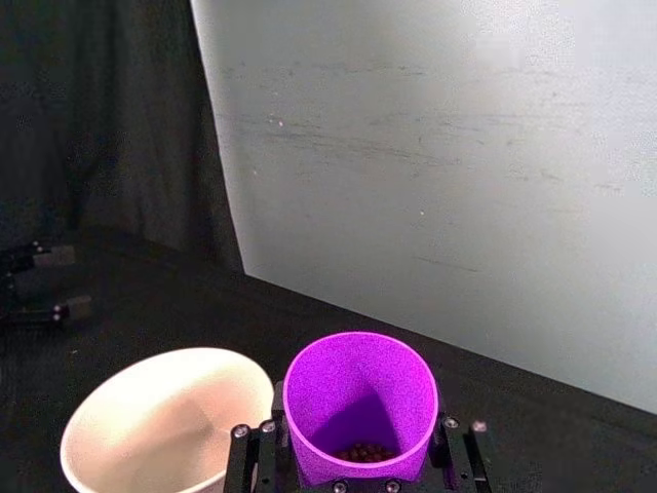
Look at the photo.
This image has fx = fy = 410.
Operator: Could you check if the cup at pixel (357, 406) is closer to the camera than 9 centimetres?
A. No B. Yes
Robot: A
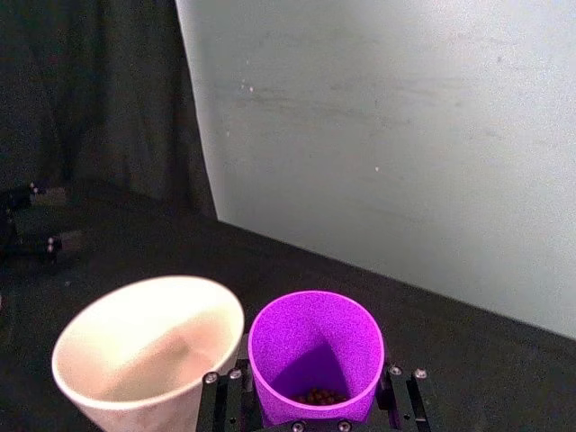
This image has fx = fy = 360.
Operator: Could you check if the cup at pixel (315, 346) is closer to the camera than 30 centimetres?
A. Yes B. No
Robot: A
